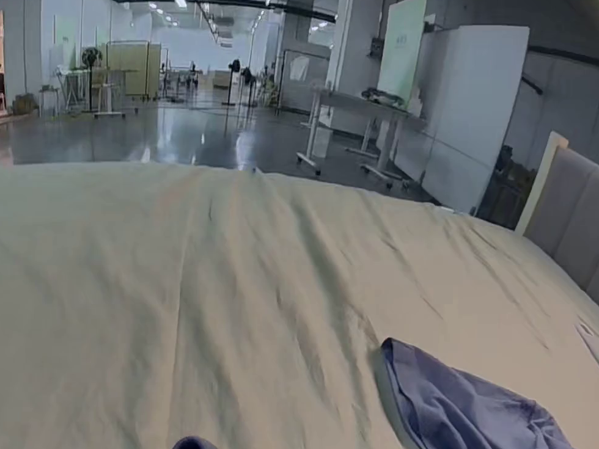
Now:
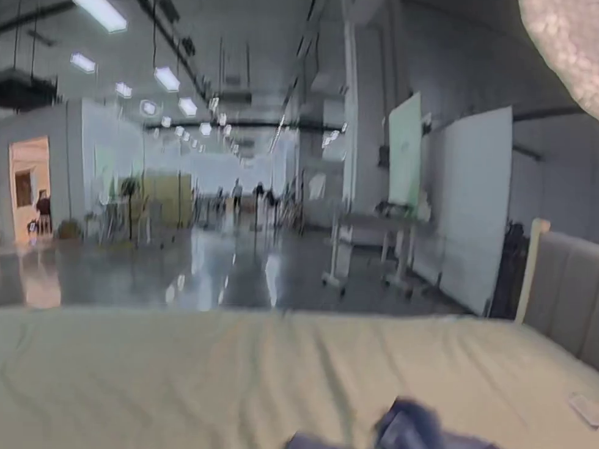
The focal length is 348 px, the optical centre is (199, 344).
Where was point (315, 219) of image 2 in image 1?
[293, 101]
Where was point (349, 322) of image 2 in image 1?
[334, 190]
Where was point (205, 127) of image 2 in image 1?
[180, 2]
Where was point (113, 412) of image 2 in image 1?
[10, 282]
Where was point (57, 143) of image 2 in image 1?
[13, 15]
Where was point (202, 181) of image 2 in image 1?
[174, 55]
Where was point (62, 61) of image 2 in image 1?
out of view
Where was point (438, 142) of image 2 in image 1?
[440, 42]
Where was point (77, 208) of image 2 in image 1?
[34, 81]
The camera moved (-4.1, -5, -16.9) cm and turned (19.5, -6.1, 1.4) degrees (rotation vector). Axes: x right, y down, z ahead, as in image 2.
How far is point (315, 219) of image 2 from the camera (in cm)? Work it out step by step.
In image 1: (293, 101)
Lens distortion: too large to triangulate
Depth by eye ~ 656.2 cm
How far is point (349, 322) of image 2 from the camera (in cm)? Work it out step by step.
In image 1: (334, 190)
Lens distortion: too large to triangulate
Depth by eye ~ 94.5 cm
